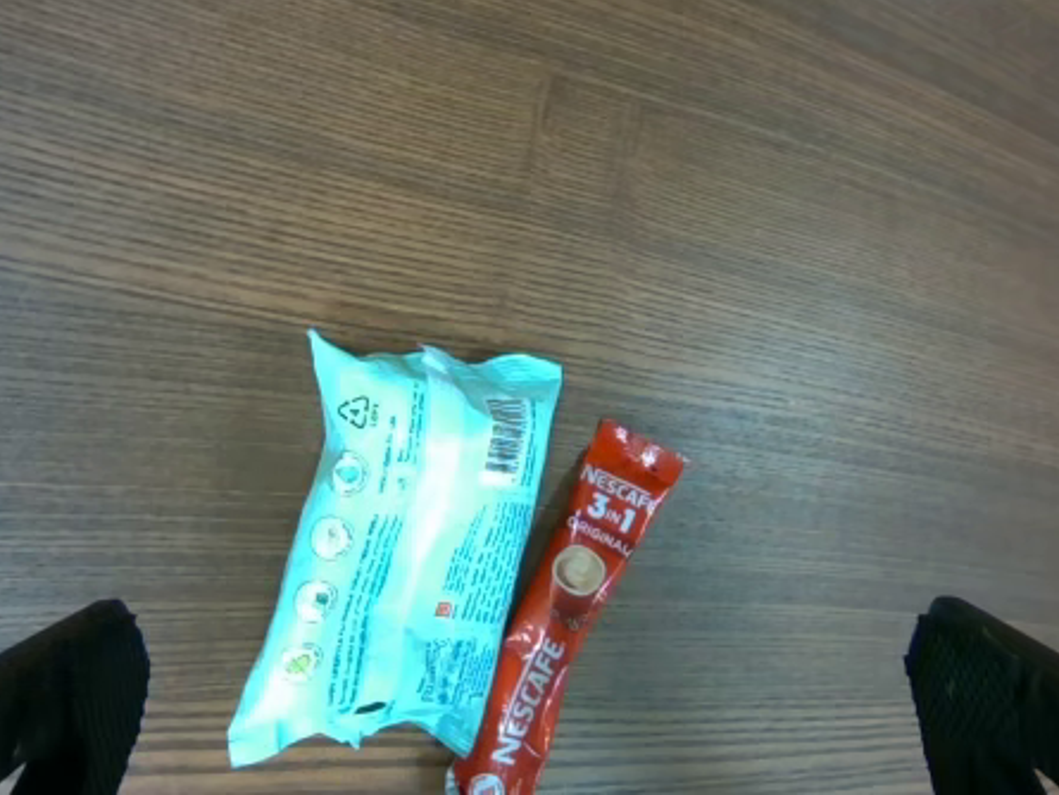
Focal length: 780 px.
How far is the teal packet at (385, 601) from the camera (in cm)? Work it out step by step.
Real size ≈ 12.6 cm
Edges: (356, 746), (437, 350)
Size in the image = √((437 − 356)² + (746 − 350)²) = 404 px
Depth = focal length × real size / size in the image = 780 × 12.6 / 404 = 24.3 cm
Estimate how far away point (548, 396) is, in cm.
25.4
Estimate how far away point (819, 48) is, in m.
0.307
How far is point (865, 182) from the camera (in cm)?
32.4
